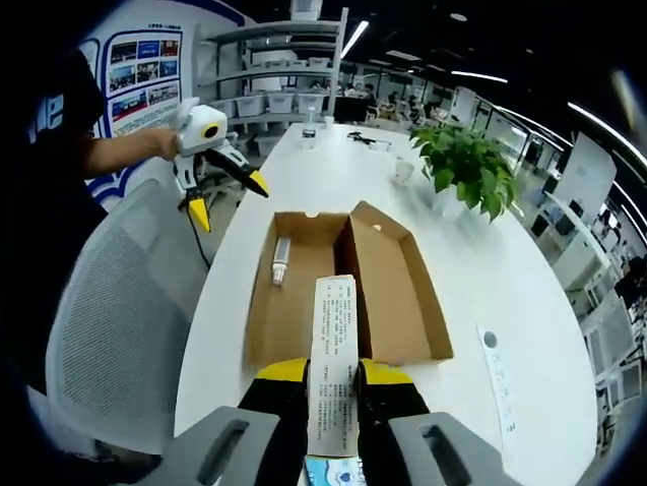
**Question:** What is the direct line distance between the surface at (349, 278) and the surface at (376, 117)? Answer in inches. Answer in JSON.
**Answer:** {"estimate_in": 229.2}

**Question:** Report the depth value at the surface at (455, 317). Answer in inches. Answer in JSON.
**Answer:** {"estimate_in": 14.2}

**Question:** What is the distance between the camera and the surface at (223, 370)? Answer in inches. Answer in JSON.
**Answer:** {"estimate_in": 10.5}

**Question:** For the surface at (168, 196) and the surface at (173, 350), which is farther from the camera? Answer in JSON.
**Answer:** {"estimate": "surface at (168, 196)"}

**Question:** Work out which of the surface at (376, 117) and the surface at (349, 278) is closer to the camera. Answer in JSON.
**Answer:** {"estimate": "surface at (349, 278)"}

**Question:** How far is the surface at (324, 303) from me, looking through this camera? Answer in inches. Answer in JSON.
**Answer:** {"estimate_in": 5.1}

